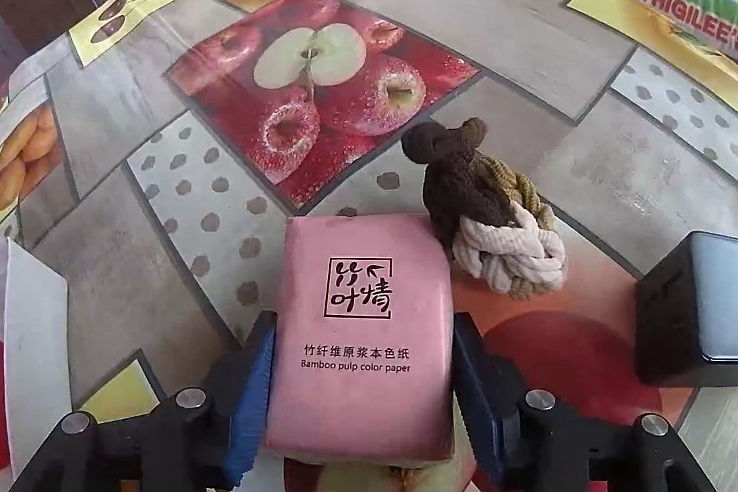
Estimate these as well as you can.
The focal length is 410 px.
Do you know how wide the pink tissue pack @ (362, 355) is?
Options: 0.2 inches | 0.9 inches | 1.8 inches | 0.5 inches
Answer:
1.8 inches
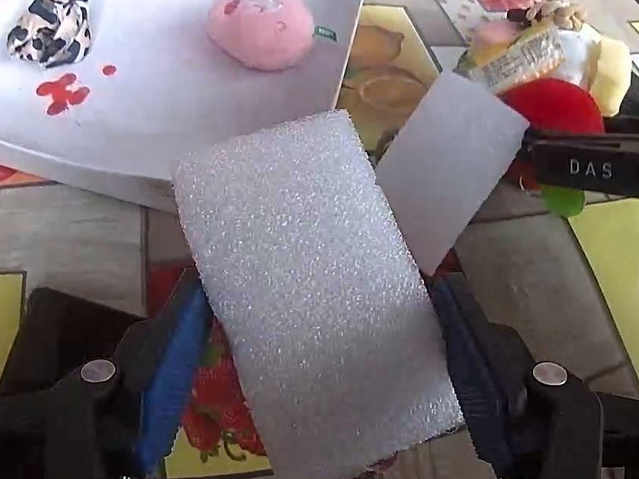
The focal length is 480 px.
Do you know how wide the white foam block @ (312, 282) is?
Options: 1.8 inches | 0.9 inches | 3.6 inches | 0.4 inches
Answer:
1.8 inches
